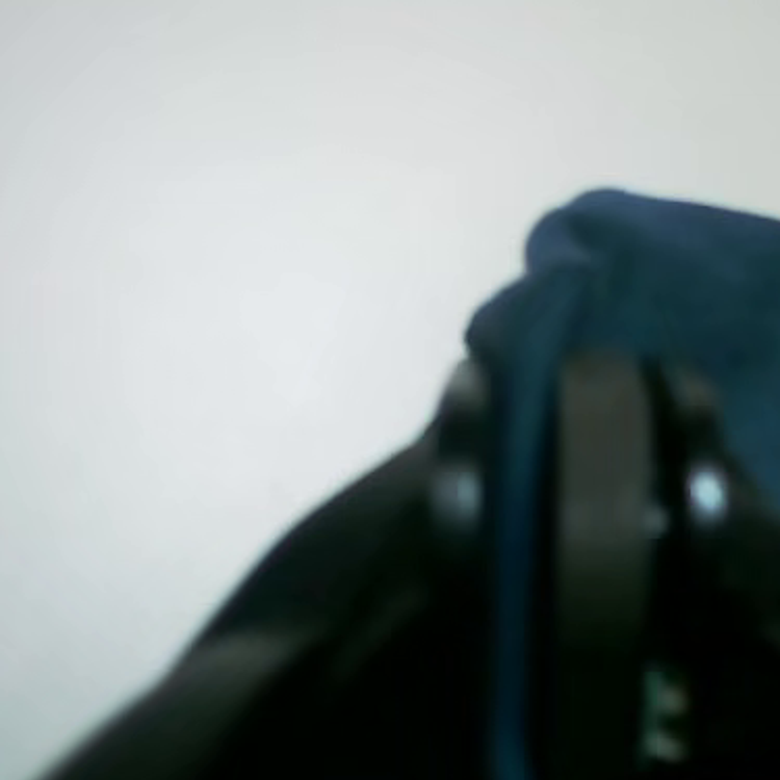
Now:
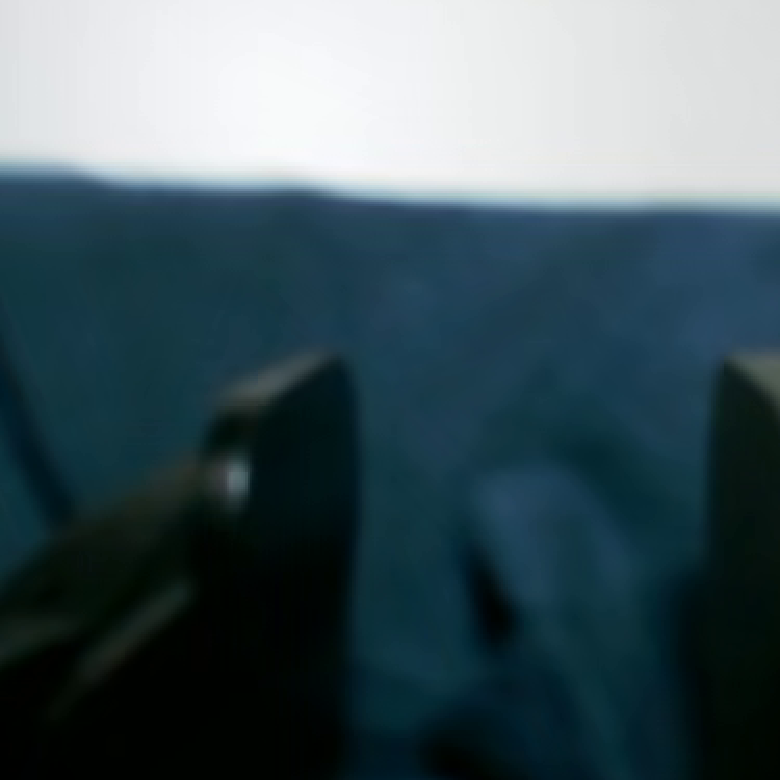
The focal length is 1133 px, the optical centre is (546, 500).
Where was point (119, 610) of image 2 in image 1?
on the gripper
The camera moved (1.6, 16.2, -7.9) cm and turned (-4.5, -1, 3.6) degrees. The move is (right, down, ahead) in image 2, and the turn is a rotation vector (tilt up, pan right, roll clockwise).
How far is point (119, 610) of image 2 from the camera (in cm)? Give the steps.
Match in image 1: it moves with the camera, so can't triangulate
Depth by eye ~ 8.3 cm
